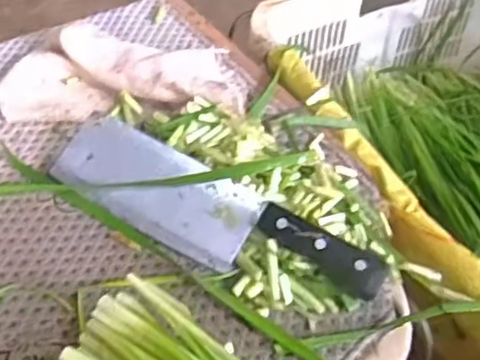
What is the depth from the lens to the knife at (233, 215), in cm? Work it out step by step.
Edges: (70, 140), (373, 299)
Real span parallel to the image plane ≈ 26.6 cm
Span in pixels = sqrt((373 - 70)^2 + (299 - 140)^2) = 342 px
Focal length ≈ 620 px
Depth = focal length * real span / span in pixels = 620 * 26.6 / 342 = 48.2 cm
